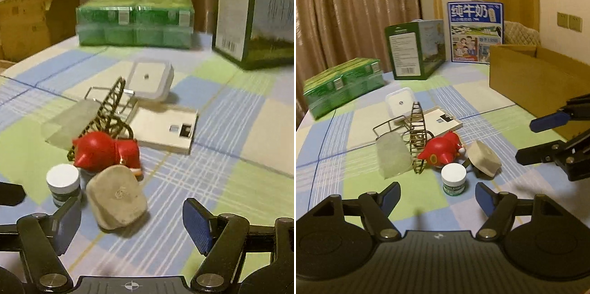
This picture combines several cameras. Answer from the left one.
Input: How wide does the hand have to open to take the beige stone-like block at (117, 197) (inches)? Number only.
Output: 1.9
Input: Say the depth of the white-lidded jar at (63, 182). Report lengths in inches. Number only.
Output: 9.1
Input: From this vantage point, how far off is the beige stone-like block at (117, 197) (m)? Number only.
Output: 0.217
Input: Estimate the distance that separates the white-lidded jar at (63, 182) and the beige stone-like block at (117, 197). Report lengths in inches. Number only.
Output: 2.0
